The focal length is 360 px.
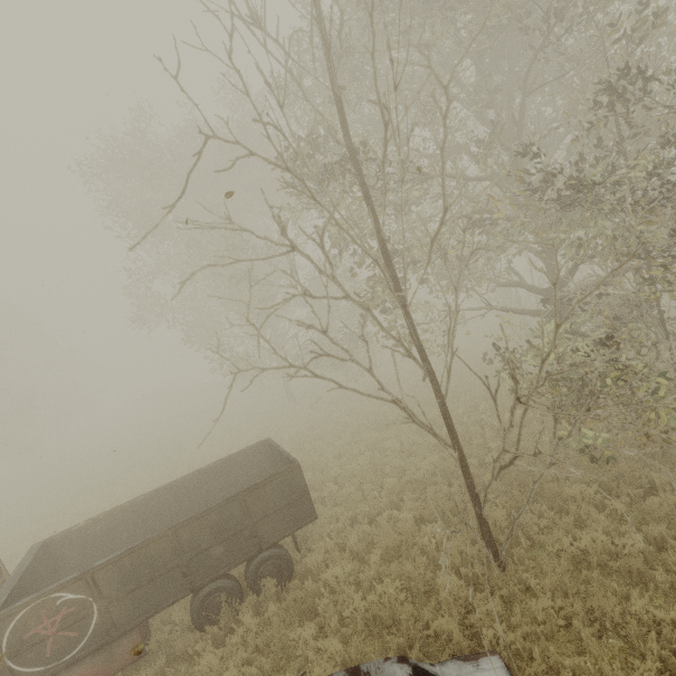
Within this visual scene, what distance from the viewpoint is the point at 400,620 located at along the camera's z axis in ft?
19.3

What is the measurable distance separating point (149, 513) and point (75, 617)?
2.97 meters

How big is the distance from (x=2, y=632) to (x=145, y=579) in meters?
2.17

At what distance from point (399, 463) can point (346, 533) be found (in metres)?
3.40

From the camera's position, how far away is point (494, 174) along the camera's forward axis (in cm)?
1119

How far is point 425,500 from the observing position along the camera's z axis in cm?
970

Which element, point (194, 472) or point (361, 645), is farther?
point (194, 472)

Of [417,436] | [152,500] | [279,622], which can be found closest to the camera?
[279,622]

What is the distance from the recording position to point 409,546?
761 cm

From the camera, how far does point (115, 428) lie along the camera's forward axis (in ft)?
112

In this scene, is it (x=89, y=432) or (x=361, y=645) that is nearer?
(x=361, y=645)

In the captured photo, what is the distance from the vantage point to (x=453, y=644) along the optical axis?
5735mm

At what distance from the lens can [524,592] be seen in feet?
20.9

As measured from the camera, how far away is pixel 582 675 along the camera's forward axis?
186 inches

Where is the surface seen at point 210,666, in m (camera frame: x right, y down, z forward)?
(-2.18, 5.64, 6.10)

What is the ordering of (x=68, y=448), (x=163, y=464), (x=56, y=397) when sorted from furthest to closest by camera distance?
(x=56, y=397) → (x=68, y=448) → (x=163, y=464)

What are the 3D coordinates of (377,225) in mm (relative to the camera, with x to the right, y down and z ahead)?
(658, -1893, 6034)

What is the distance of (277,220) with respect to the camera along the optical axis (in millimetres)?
5412

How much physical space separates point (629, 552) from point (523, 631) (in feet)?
8.06

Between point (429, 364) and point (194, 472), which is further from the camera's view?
point (194, 472)

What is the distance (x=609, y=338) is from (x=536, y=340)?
53.6 feet

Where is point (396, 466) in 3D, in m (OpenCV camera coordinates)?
(1.87, 4.16, 11.54)

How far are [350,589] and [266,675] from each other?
6.43 feet
